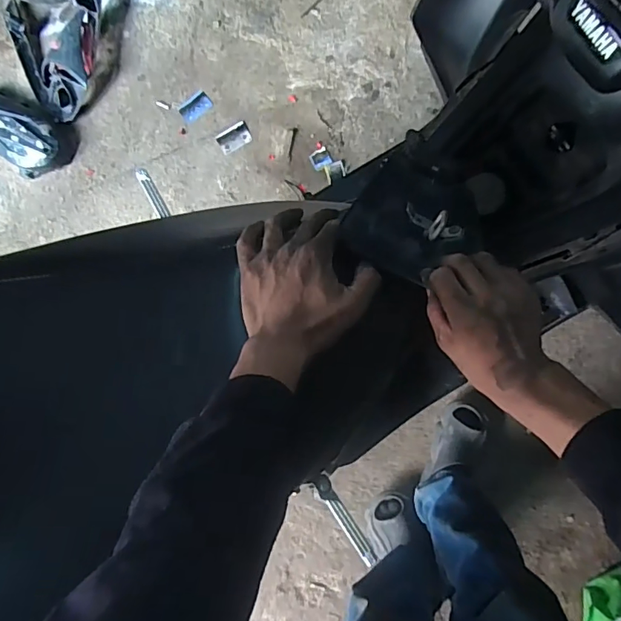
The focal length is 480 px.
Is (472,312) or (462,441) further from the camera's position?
(462,441)

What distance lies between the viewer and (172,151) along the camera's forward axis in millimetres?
1302

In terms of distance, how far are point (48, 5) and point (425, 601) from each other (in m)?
1.79

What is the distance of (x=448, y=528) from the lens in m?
0.89

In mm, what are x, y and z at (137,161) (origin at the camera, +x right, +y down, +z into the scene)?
(-477, -410, 1312)

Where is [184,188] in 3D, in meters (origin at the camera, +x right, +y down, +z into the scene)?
(-0.341, -0.331, 1.291)

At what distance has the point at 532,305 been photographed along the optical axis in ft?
1.25

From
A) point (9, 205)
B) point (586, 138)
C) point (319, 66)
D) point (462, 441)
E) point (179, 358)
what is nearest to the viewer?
point (179, 358)

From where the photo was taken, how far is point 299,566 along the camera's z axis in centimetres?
116.6

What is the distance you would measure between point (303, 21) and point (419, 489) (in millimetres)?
1209

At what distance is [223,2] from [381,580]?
1.46 meters

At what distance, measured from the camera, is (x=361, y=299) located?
0.39 meters

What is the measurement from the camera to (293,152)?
4.088ft

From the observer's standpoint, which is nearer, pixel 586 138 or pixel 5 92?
pixel 586 138

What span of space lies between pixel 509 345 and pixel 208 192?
1066 millimetres

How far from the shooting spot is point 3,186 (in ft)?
4.55

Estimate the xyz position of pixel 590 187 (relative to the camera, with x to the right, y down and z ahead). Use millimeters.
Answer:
(309, -136, 525)

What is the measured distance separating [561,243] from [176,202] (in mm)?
1012

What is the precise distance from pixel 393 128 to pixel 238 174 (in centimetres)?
41.8

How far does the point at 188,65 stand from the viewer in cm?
131.6

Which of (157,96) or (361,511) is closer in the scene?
(361,511)

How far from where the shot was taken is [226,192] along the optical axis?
127.3 cm

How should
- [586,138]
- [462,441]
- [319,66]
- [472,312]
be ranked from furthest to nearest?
[319,66] > [462,441] > [586,138] > [472,312]
